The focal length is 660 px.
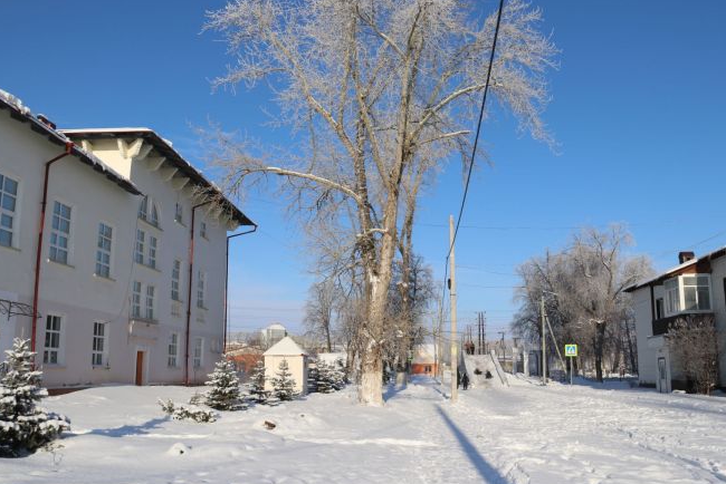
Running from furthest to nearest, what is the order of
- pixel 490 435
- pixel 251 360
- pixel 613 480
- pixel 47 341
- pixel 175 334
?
pixel 251 360 > pixel 175 334 > pixel 47 341 > pixel 490 435 > pixel 613 480

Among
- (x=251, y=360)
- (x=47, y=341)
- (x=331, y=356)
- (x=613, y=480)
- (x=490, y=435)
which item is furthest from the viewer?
(x=331, y=356)

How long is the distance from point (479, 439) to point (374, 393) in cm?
755

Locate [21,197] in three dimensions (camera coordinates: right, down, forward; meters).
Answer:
(-9.52, -1.23, 18.72)

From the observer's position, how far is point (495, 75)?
73.2ft

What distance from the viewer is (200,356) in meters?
33.1

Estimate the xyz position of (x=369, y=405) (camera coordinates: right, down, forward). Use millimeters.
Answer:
(209, 5505, 22230)

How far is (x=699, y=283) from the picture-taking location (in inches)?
1405

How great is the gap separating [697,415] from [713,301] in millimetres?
16682

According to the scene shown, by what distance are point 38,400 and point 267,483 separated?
3.19 m

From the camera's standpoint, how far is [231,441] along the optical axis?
39.6ft

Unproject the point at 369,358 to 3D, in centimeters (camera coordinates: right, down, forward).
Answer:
(21, 397, 2247)

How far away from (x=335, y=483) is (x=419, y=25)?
1614 cm

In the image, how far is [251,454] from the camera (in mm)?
10961

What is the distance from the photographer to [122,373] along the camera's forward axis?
24.3 metres

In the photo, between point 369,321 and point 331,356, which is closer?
point 369,321

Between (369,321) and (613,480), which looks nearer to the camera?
(613,480)

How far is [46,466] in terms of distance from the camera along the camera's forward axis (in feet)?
25.5

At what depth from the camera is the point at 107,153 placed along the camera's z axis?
25512mm

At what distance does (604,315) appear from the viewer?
180 feet

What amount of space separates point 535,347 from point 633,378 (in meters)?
18.7

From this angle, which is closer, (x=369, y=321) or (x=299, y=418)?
(x=299, y=418)

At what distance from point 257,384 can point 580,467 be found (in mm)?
14538
